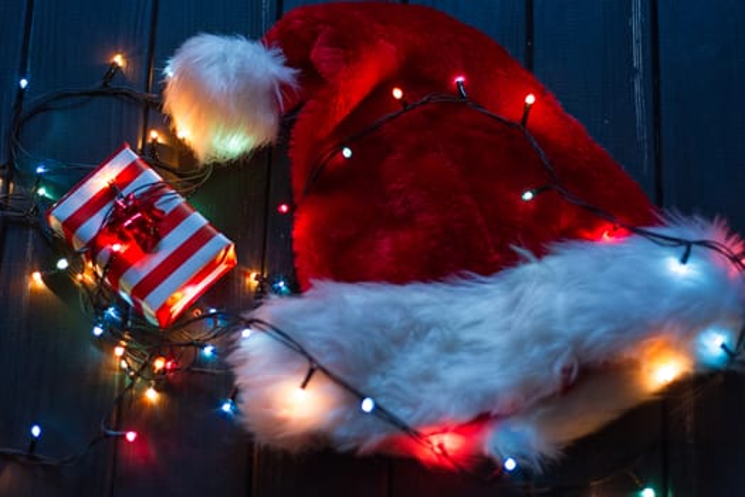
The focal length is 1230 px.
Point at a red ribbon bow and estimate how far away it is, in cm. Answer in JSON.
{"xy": [136, 217], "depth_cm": 69.7}
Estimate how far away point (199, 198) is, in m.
0.738
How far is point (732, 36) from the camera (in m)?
0.751
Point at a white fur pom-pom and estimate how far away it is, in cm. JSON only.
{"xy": [226, 94], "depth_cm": 70.6}
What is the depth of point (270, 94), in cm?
71.5
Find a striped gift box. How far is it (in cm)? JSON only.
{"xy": [128, 259], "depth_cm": 69.8}
